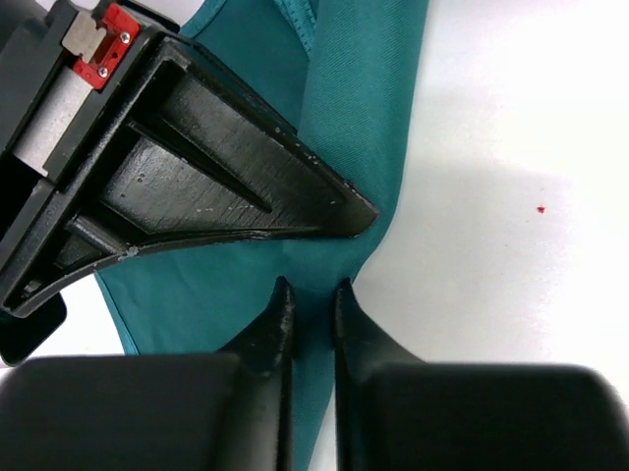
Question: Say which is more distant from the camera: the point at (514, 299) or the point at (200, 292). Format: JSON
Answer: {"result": "point at (200, 292)"}

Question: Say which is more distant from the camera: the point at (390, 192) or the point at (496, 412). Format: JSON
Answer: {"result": "point at (390, 192)"}

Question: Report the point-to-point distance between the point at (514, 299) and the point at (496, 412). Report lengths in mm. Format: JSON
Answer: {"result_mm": 108}

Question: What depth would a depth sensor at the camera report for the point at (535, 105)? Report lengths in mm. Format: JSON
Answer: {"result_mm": 116}

